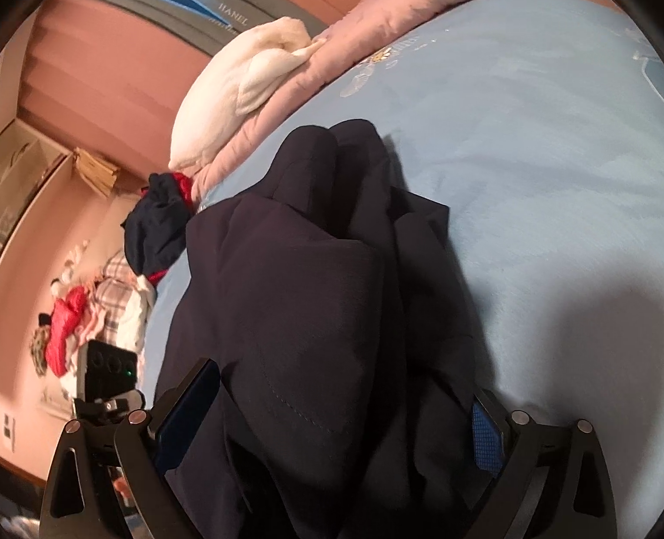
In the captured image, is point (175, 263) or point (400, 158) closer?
point (400, 158)

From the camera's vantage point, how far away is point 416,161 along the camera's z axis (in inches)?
6.46

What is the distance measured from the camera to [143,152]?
117.1 centimetres

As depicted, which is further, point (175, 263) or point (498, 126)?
point (175, 263)

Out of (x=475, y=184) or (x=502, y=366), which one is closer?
(x=502, y=366)

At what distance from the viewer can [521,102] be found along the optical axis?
0.12 meters

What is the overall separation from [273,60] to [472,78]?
42.5cm

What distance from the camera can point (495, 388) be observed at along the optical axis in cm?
7.8

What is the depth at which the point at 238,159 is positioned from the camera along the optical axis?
59.6 cm

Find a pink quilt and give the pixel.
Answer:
[373,34]

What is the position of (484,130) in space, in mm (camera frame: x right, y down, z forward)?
(93, -87, 131)

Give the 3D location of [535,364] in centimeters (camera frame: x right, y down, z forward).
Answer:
(7.2, 3.2, 7.0)

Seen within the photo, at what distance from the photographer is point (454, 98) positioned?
0.16 meters

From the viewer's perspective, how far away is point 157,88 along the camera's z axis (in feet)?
2.90

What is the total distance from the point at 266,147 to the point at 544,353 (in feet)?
1.83

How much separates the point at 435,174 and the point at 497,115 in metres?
0.06

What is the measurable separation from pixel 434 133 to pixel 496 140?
0.05 m

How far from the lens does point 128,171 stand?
1.24m

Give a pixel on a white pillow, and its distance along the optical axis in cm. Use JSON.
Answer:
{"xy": [242, 87], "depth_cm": 45.8}
